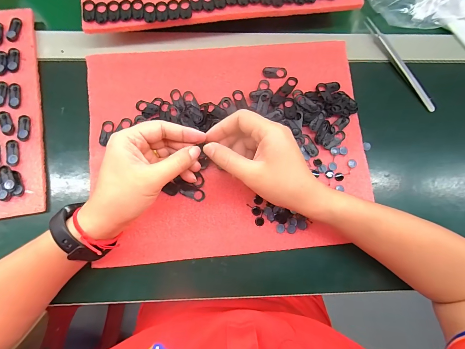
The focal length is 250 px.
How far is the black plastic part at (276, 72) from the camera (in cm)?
33.2
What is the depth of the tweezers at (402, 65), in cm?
35.3
